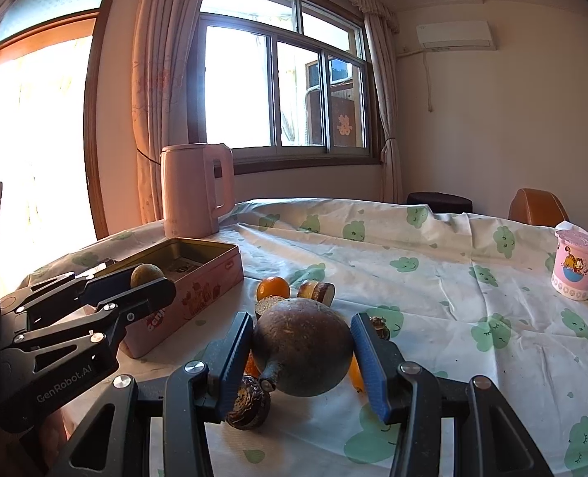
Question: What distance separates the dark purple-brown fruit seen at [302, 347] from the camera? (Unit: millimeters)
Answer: Approximately 93 millimeters.

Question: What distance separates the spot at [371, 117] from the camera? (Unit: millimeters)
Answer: Approximately 2160 millimeters.

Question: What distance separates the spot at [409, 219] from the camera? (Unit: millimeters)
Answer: Approximately 432 millimeters.

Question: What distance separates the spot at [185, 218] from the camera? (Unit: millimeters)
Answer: Approximately 526 millimeters.

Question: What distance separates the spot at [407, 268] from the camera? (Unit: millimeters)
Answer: Approximately 342 millimeters.

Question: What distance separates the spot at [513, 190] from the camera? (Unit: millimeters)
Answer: Approximately 1614 millimeters.

